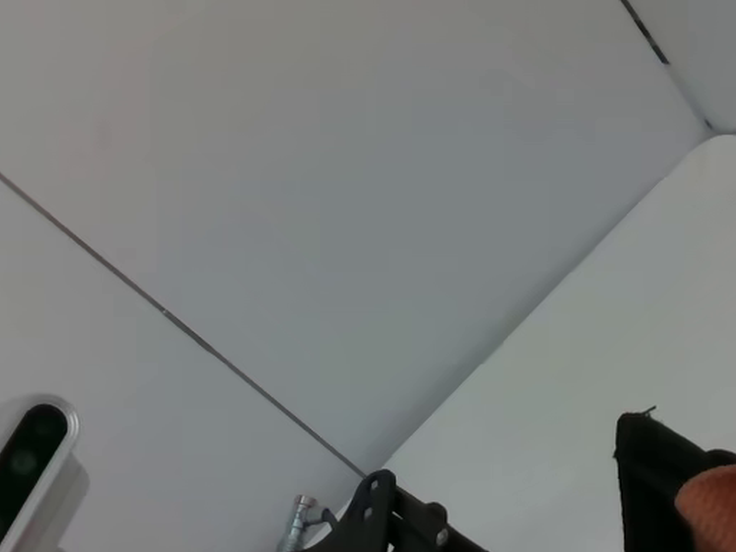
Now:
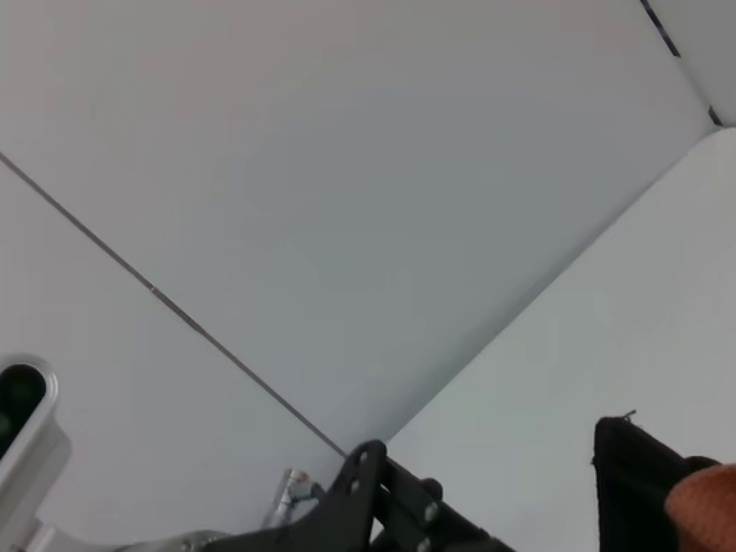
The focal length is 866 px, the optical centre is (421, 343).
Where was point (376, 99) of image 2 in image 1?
[375, 119]
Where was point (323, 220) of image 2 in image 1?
[327, 239]
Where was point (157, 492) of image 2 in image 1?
[173, 511]
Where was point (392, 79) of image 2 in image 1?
[389, 99]
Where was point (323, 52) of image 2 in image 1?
[321, 76]
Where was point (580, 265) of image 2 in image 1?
[580, 274]
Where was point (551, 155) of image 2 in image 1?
[548, 167]
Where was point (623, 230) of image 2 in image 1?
[621, 237]
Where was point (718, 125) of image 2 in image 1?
[711, 132]
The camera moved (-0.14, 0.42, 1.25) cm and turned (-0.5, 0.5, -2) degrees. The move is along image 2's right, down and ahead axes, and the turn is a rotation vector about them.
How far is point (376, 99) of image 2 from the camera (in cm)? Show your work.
Match in image 1: (375, 119)
Lens distortion: small
Without the rotation = (375, 119) rotated by (0.5, -0.5, 2) degrees = (375, 109)
Disparity in y = 109 − 99 = 10 px
Pixels from centre = 109 − 343 = -234 px
Depth = (focal length × move down − pixels from centre × move ahead) / disparity = (866 × 0.42 − (-234) × 1.25) / 10 = (363.72 − (-292.5)) / 10 = 656.22 / 10 = 65.6 cm
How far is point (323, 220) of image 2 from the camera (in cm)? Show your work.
Match in image 1: (327, 239)
Lens distortion: small
Without the rotation = (327, 239) rotated by (0.5, -0.5, 2) degrees = (323, 228)
Disparity in y = 228 − 220 = 8 px, too small to triangulate
Estimated depth ≈ 66.7 cm
